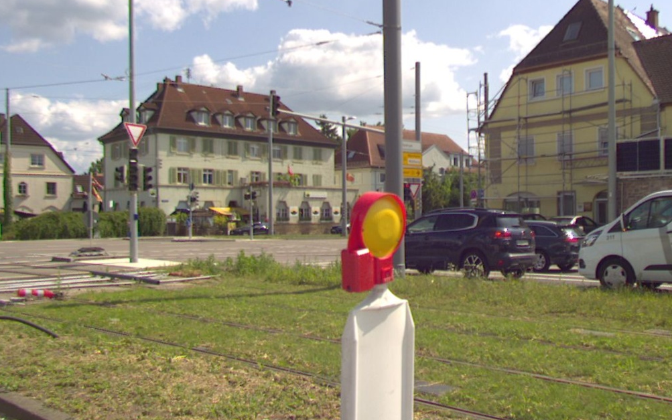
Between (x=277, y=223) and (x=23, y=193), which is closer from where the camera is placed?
(x=277, y=223)

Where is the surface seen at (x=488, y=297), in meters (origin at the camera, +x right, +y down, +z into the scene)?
(2.70, 1.50, 11.61)

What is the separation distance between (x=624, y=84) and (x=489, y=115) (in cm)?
765

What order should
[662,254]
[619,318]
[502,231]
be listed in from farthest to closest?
[502,231], [662,254], [619,318]

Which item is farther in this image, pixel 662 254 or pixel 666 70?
pixel 666 70

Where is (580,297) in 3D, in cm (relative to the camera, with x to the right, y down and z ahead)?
(415, 144, 1102)

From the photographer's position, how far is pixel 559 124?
107 feet

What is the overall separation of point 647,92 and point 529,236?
59.3 feet

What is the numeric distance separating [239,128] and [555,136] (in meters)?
46.1

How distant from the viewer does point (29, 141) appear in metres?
76.6

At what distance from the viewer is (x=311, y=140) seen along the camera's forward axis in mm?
78921

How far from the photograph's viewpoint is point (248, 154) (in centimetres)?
7250

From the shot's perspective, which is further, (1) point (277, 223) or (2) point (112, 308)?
(1) point (277, 223)

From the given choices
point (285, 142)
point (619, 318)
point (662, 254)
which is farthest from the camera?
point (285, 142)

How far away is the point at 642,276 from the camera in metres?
11.5

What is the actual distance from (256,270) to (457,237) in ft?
17.9

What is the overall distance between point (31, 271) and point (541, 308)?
15.7m

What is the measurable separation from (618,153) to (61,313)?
67.8 feet

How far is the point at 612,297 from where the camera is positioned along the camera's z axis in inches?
430

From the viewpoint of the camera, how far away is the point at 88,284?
1649 cm

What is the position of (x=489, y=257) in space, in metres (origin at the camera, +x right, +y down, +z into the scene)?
(3.42, 1.03, 14.61)

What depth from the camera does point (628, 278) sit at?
12.2m

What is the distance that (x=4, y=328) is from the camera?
30.2 ft
